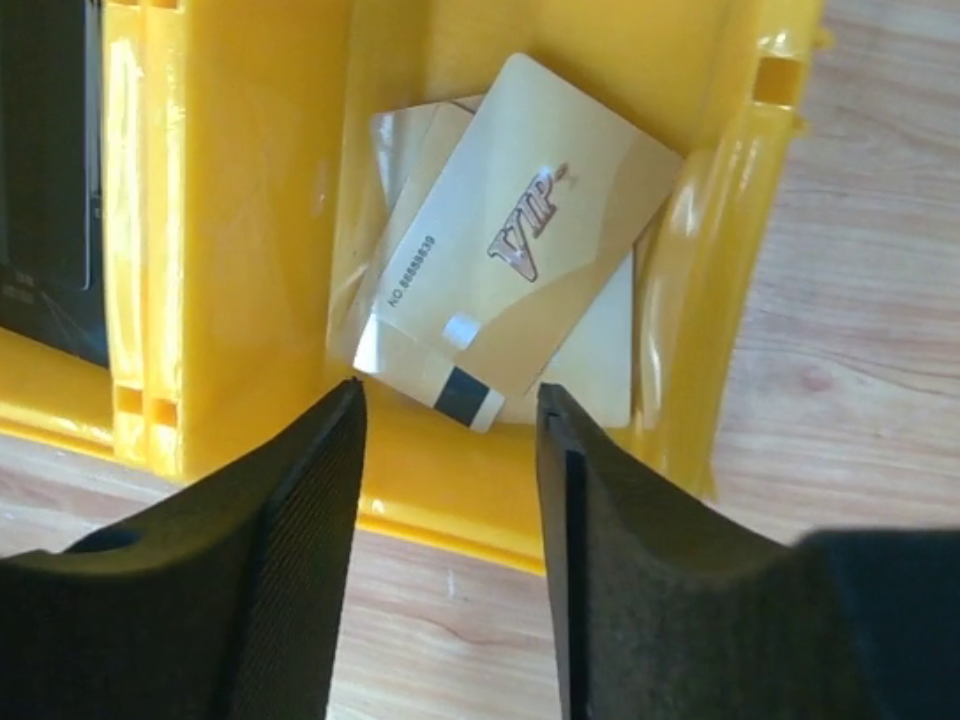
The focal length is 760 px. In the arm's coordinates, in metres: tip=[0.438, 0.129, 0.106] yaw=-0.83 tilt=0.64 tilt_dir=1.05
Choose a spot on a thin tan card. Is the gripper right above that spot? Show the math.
Thin tan card: at (547, 193)
Spot straight below the gripper: (518, 307)
Gap right in the picture ≈ 0.008 m
Gap up in the picture ≈ 0.034 m
Picture right, in the arm's axes = (cos(yaw), sin(yaw)) = (cos(-0.83), sin(-0.83)) = (0.675, -0.738)
Picture up, in the arm's axes = (-sin(yaw), cos(yaw)) = (0.738, 0.675)
Move = gap right · picture right + gap up · picture up = 0.008 · (0.675, -0.738) + 0.034 · (0.738, 0.675) = (0.030, 0.017) m
New position = tip + move = (0.438, 0.129) + (0.030, 0.017) = (0.468, 0.146) m
Distance to move = √(0.030² + 0.017²) = 0.034 m
Lined up (within 0.02 m)? 0.034 ≥ 0.02, so no
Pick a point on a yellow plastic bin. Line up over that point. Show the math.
Yellow plastic bin: at (320, 6)
Spot straight below the gripper: (518, 307)
Gap right in the picture ≈ -0.048 m
Gap up in the picture ≈ 0.081 m
Picture right, in the arm's axes = (cos(yaw), sin(yaw)) = (cos(-0.83), sin(-0.83)) = (0.675, -0.738)
Picture up, in the arm's axes = (-sin(yaw), cos(yaw)) = (0.738, 0.675)
Move = gap right · picture right + gap up · picture up = -0.048 · (0.675, -0.738) + 0.081 · (0.738, 0.675) = (0.027, 0.090) m
New position = tip + move = (0.438, 0.129) + (0.027, 0.090) = (0.465, 0.219) m
Distance to move = √(0.027² + 0.090²) = 0.094 m
Lined up already (within 0.02 m)? 0.094 ≥ 0.02, so no
